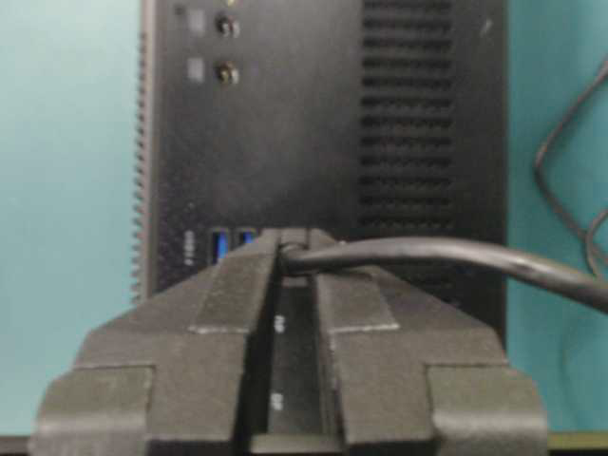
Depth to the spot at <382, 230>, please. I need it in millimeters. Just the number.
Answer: 196
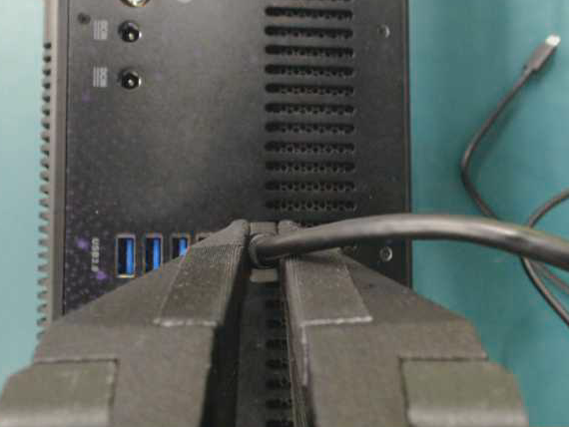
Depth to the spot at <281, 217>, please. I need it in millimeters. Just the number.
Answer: 208
